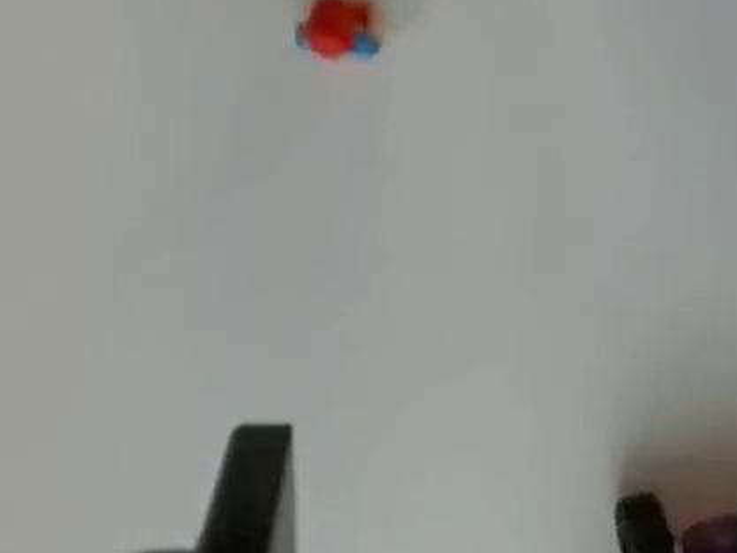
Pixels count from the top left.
The photo places the toy man near (338, 27) at a depth of 332 mm.
Relative to the camera, the spot at pixel (338, 507) sits at a depth of 377 mm.
The 3D distance between the toy man near (338, 27) and the spot at pixel (271, 341) comes to 93 mm.
